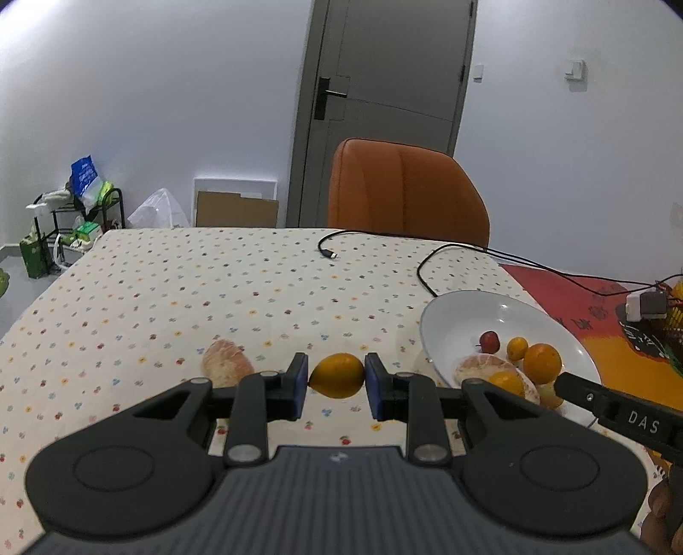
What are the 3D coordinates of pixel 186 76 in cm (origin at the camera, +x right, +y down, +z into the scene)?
(-76.3, -105.3, 121.0)

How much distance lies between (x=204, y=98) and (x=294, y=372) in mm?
1658

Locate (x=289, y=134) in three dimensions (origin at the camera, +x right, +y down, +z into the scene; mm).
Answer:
(-246, -762, 1465)

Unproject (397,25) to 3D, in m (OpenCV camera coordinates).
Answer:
(0.301, -1.334, 1.205)

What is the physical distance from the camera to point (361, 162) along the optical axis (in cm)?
60.2

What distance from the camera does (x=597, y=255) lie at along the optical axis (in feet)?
2.36

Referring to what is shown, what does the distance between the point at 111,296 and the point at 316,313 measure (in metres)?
0.24

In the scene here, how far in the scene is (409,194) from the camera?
0.71m

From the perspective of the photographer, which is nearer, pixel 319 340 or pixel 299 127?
pixel 319 340

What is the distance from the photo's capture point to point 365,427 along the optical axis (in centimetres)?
21.6

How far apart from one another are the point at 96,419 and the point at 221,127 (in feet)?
5.14

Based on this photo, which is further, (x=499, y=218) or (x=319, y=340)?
(x=499, y=218)

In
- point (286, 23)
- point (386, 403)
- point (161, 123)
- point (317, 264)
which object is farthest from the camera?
point (161, 123)

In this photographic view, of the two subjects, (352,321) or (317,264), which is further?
(317,264)

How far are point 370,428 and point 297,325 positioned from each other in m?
0.13

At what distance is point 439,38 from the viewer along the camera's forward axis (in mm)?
1249

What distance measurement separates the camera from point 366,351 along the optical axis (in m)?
0.29

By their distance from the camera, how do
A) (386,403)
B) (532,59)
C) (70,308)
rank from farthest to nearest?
1. (532,59)
2. (70,308)
3. (386,403)

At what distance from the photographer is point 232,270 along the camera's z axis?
380 mm

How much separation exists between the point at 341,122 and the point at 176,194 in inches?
37.31

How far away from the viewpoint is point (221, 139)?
1.42m

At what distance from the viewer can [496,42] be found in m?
1.07

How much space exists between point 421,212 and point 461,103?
1.20 meters
